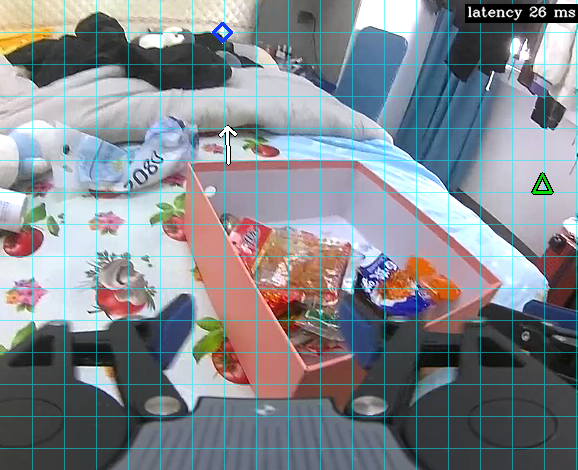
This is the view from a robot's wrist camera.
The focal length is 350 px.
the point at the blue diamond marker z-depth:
179cm
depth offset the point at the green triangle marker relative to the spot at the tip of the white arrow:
92cm
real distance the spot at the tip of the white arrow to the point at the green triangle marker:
197cm
